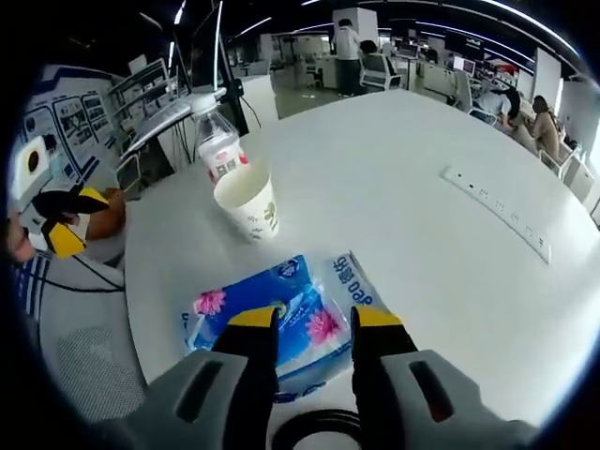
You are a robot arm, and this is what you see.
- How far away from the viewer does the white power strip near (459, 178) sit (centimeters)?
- 28.7 cm
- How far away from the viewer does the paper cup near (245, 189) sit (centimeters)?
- 20.6 cm
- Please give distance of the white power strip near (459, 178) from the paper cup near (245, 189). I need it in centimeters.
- 36.3 cm
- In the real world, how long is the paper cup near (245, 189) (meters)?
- 0.091 m
